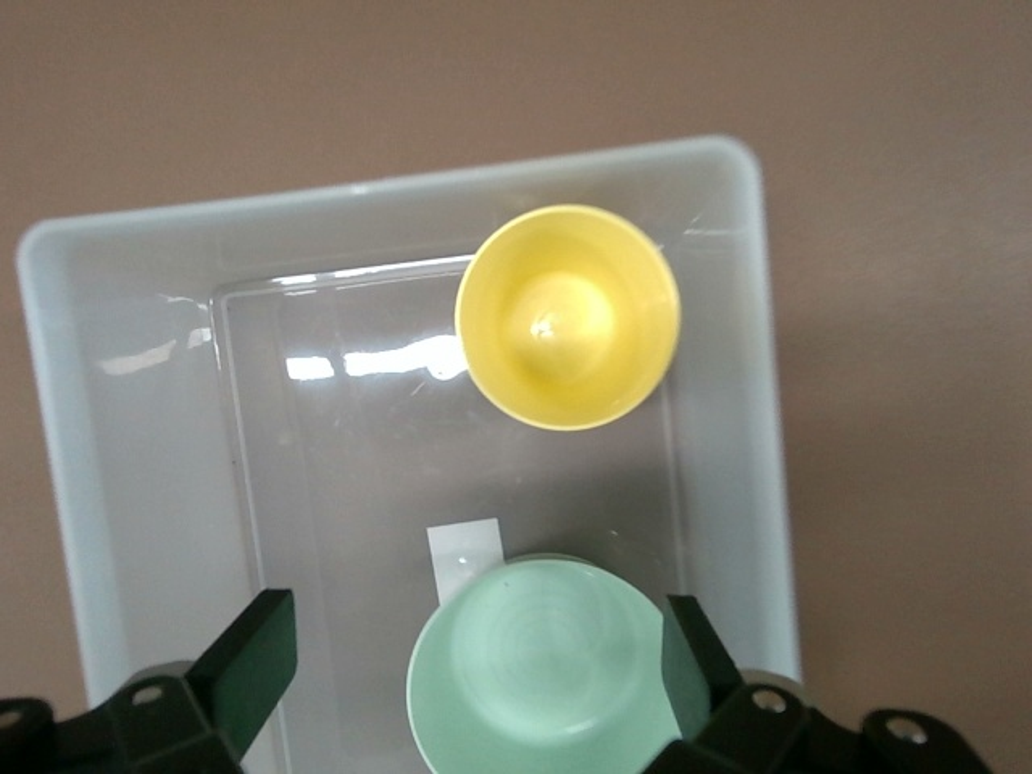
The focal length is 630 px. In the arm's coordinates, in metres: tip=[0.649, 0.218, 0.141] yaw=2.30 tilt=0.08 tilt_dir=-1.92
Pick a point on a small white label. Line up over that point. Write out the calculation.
Small white label: pixel (463, 549)
Where the gripper would land: (512, 516)
Error right in the picture ~ -0.024 m
Error up in the picture ~ -0.016 m
Picture right, in the arm's axes = (cos(yaw), sin(yaw)) = (cos(2.30), sin(2.30)) = (-0.666, 0.746)
Picture up, in the arm's axes = (-sin(yaw), cos(yaw)) = (-0.746, -0.666)
Move = error right * picture right + error up * picture up = -0.024 * (-0.666, 0.746) + (-0.016) * (-0.746, -0.666) = (0.028, -0.007) m
Target = tip + move = (0.649, 0.218) + (0.028, -0.007) = (0.677, 0.211) m
Distance to move = sqrt(0.028**2 + (-0.007)**2) = 0.029 m
Lined up before the move (within 0.02 m)? 0.029 >= 0.02, so no
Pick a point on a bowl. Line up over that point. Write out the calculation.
Bowl: pixel (568, 307)
Where the gripper would land: (512, 516)
Error right in the picture ~ 0.028 m
Error up in the picture ~ 0.101 m
Picture right, in the arm's axes = (cos(yaw), sin(yaw)) = (cos(2.30), sin(2.30)) = (-0.666, 0.746)
Picture up, in the arm's axes = (-sin(yaw), cos(yaw)) = (-0.746, -0.666)
Move = error right * picture right + error up * picture up = 0.028 * (-0.666, 0.746) + 0.101 * (-0.746, -0.666) = (-0.094, -0.046) m
Target = tip + move = (0.649, 0.218) + (-0.094, -0.046) = (0.555, 0.172) m
Distance to move = sqrt((-0.094)**2 + (-0.046)**2) = 0.105 m
Lined up before the move (within 0.02 m)? 0.105 >= 0.02, so no
